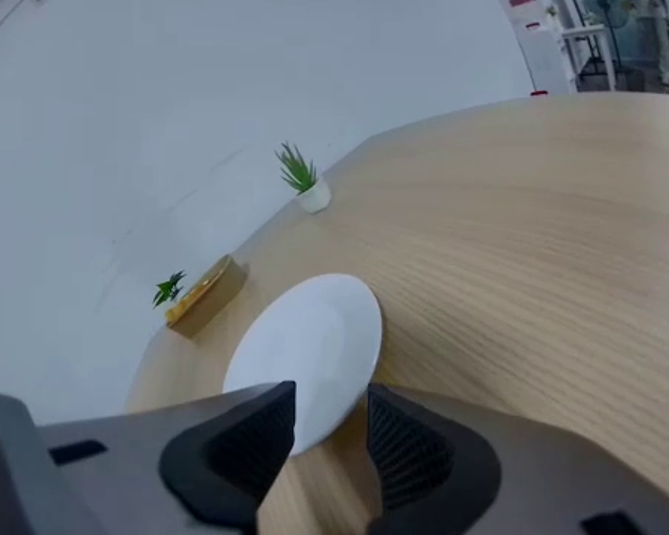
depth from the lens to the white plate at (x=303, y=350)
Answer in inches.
6.6
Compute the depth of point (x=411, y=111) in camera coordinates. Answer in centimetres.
77.9
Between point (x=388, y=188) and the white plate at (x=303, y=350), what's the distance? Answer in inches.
9.7
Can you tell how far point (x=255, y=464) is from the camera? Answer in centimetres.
6.1
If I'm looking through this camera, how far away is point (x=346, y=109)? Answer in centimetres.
69.2
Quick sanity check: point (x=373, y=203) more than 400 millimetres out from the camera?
no
